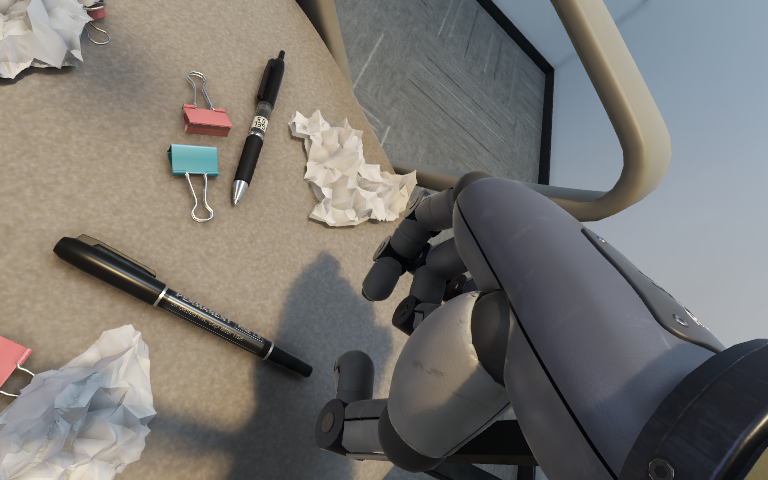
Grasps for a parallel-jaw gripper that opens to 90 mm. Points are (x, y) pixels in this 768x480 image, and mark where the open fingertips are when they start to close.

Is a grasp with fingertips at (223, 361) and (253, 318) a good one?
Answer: Yes

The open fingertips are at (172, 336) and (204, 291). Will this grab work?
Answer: Yes

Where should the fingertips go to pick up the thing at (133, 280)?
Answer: [[178, 346], [212, 291]]

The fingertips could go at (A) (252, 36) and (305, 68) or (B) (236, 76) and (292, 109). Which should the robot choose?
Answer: B

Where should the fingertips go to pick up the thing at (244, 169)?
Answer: [[236, 110], [279, 133]]

